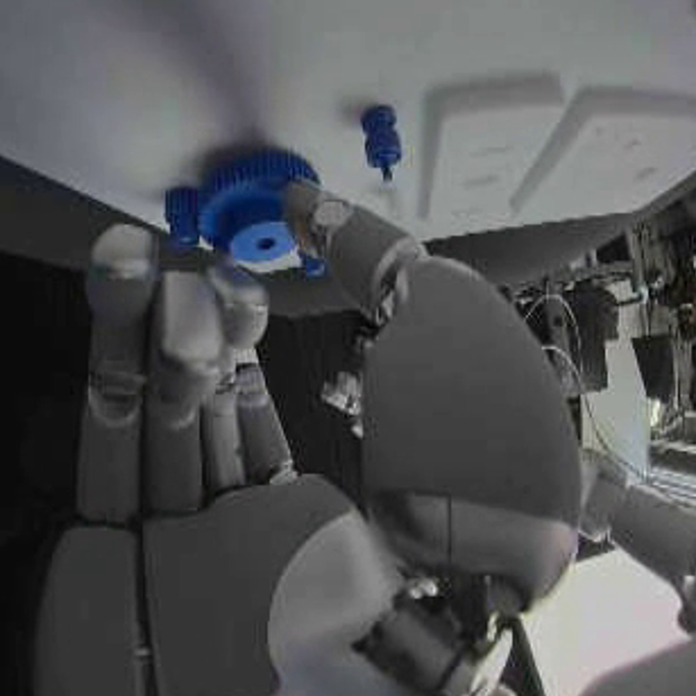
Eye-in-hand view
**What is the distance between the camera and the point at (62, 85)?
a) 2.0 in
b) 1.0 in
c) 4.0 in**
a

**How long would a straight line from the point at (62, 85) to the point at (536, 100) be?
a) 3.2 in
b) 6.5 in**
b

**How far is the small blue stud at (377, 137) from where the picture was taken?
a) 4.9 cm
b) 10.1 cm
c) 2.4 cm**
b

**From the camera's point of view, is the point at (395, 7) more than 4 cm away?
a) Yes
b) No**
a

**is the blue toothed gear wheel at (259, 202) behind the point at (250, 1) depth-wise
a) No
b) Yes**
b

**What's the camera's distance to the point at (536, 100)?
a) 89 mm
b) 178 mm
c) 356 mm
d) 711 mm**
a

